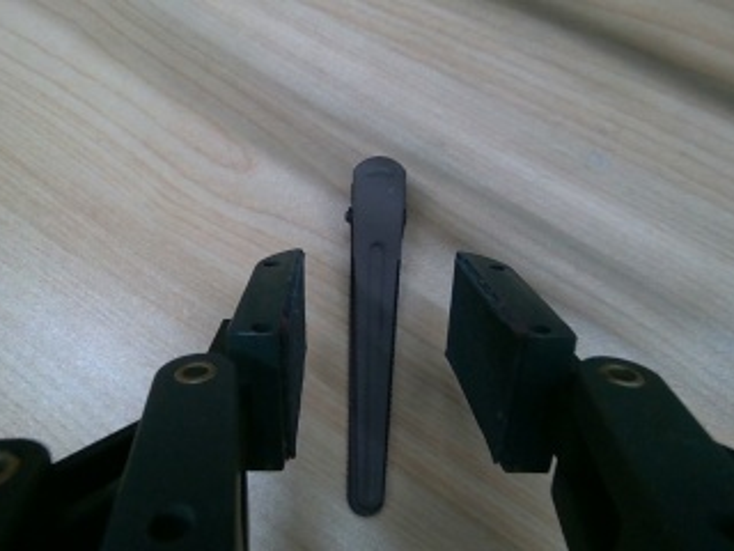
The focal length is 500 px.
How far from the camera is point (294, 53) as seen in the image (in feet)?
0.440

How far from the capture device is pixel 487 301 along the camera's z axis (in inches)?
3.24

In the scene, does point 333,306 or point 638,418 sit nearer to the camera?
point 638,418

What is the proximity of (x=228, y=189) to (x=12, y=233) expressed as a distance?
5.7cm

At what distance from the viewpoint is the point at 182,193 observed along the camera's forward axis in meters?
0.125

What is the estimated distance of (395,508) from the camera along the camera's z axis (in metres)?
0.110

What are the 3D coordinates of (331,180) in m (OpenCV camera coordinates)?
(-0.009, -0.024, 0.126)

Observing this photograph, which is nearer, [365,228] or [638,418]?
[638,418]

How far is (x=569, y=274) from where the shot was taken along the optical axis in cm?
12.1

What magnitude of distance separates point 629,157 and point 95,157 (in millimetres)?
137

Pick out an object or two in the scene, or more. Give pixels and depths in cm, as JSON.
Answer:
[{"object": "slim dark hair clip", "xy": [375, 345], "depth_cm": 11.2}]

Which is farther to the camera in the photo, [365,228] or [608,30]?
[608,30]

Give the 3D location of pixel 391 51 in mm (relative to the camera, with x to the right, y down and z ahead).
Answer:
(6, -60, 134)

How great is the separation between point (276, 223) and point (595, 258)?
0.254 ft

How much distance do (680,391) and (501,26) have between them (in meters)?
0.101

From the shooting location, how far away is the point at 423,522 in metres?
0.109

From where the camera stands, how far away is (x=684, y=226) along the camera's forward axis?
0.406 ft

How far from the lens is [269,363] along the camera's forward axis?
72mm
